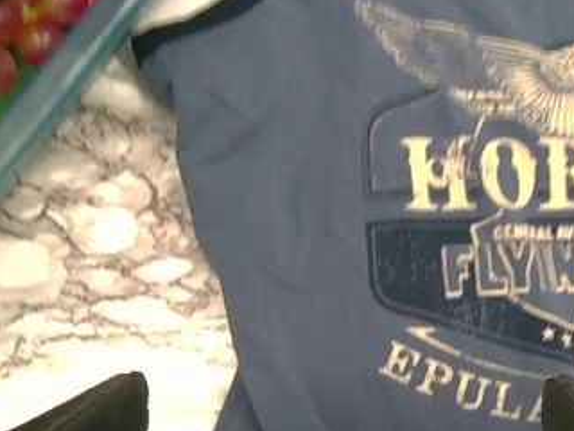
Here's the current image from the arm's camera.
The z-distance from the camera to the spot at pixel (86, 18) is 11 inches.
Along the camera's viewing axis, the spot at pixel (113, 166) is 14 inches out.
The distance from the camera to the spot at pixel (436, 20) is 15 inches.
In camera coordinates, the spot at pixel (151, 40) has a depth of 14 inches.
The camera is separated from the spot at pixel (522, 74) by 15 inches.
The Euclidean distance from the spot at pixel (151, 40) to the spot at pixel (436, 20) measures 6 inches.
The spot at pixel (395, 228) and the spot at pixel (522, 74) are 4 inches apart.
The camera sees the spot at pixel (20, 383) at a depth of 13 inches.
